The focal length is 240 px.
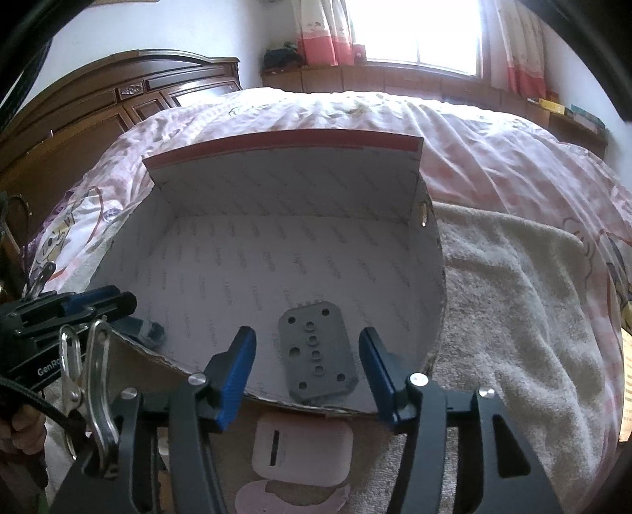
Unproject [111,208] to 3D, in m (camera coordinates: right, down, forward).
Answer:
(-0.434, -0.140, 0.400)

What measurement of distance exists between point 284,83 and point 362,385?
2504 millimetres

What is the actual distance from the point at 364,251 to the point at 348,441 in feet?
0.463

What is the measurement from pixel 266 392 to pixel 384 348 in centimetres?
8.6

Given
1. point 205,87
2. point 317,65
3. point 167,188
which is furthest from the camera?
point 317,65

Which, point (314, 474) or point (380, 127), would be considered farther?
point (380, 127)

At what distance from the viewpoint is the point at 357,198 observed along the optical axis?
7.63 inches

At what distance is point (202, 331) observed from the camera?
0.564 feet

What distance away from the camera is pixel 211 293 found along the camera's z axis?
192 millimetres

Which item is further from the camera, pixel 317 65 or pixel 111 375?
pixel 317 65

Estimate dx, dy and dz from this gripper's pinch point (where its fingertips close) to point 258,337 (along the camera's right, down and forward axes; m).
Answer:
(-0.034, 0.011, 0.034)

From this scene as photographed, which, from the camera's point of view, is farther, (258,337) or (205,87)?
(205,87)

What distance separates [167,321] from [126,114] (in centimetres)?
113.2

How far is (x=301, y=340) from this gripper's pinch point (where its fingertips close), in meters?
0.023

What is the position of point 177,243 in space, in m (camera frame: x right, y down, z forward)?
(-0.142, -0.030, 0.241)

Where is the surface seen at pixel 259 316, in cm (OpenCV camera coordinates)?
(-3.4, 3.3, 17.3)

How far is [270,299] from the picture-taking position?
0.591ft

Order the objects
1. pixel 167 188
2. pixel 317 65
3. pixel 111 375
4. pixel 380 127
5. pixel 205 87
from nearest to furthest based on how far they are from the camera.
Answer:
1. pixel 111 375
2. pixel 167 188
3. pixel 380 127
4. pixel 205 87
5. pixel 317 65

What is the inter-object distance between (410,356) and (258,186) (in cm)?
18.5

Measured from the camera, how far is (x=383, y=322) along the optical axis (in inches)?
6.13

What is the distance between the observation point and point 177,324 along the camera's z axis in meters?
0.179

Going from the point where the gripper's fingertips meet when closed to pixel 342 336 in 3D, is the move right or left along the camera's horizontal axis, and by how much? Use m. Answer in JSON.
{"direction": "right", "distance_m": 0.022}

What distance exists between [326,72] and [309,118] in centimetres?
197.8

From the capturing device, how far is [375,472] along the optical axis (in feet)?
0.328

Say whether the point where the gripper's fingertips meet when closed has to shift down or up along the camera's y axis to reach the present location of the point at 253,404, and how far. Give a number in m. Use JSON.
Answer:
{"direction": "down", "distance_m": 0.050}

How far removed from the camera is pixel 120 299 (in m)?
0.147

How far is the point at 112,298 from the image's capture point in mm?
140
